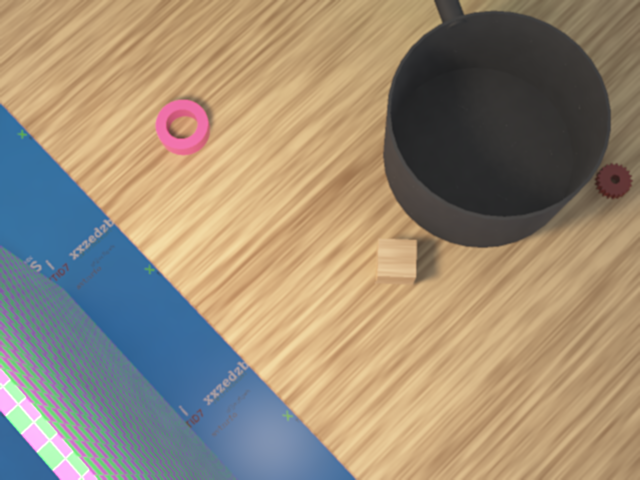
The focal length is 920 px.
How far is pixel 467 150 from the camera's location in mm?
929

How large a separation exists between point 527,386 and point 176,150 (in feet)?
1.359

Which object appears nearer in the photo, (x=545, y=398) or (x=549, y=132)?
(x=545, y=398)

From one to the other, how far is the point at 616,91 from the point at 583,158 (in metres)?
0.111

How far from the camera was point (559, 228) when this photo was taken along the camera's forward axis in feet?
2.994

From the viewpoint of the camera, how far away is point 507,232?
847 millimetres

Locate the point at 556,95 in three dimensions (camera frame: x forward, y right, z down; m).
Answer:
(0.922, 0.237, -0.145)

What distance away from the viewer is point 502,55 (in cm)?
91.8

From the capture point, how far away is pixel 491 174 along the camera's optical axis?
923mm

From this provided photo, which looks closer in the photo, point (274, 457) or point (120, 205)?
point (120, 205)

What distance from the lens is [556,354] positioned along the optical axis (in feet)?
2.894

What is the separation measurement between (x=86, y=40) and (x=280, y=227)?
0.953 feet

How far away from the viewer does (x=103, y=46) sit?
3.169ft

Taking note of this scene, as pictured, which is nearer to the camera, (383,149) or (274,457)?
(383,149)

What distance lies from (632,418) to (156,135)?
54.3cm

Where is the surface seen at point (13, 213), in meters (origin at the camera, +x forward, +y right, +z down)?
(1.834, -0.612, -0.053)

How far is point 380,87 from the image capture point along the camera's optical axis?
0.951 meters
